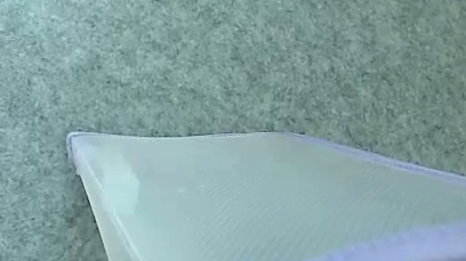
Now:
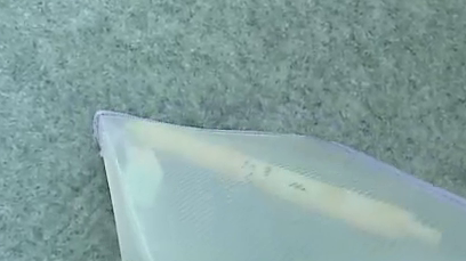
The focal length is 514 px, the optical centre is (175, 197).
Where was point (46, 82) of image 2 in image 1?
[40, 118]
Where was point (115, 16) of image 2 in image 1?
[106, 54]
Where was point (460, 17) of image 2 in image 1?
[433, 49]
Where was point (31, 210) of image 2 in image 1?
[26, 241]
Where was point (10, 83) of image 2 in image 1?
[6, 119]
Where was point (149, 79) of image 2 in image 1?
[138, 113]
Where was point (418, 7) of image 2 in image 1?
[393, 40]
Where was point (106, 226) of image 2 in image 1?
[99, 255]
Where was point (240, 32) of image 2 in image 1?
[224, 67]
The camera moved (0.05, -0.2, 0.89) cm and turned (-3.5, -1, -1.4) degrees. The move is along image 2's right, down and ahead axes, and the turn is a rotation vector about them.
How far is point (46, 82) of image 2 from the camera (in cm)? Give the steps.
In image 1: (40, 118)
Lens distortion: small
Without the rotation = (40, 118) rotated by (3.5, 1, 1.4) degrees = (50, 83)
Shift in x = 50 − 46 = 4 px, too small to triangulate
Estimated depth ≈ 26.4 cm
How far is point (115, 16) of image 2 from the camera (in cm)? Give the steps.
In image 1: (106, 54)
Lens distortion: small
Without the rotation = (106, 54) rotated by (3.5, 1, 1.4) degrees = (118, 18)
Shift in x = 118 − 115 = 3 px, too small to triangulate
Estimated depth ≈ 27.8 cm
